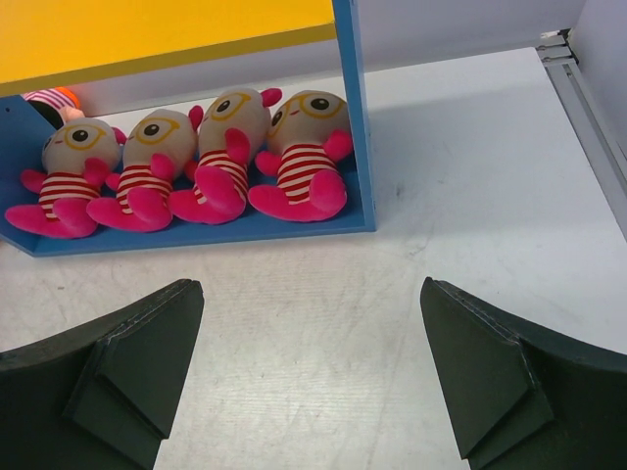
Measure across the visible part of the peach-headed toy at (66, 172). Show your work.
Physical size ≈ 17.7 cm
Edges: (45, 235), (86, 119)
Size in the image = √((86 − 45)² + (235 − 119)²) = 123 px
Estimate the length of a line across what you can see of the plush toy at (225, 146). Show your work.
Physical size ≈ 18.2 cm
Edges: (201, 222), (244, 88)
Size in the image = √((244 − 201)² + (222 − 88)²) = 141 px
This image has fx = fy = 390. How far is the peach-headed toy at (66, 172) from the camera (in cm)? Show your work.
Distance = focal length × physical size / size in the image = 390 × 17.7 / 123 = 56.1 cm
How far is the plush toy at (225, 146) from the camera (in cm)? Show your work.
Distance = focal length × physical size / size in the image = 390 × 18.2 / 141 = 50.3 cm
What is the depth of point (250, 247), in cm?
50.3
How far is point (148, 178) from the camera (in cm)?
49.2
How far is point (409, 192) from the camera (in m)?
0.497
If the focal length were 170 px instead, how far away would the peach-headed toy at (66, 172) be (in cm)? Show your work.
Distance = focal length × physical size / size in the image = 170 × 17.7 / 123 = 24.5 cm
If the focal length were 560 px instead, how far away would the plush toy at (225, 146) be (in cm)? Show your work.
Distance = focal length × physical size / size in the image = 560 × 18.2 / 141 = 72.3 cm
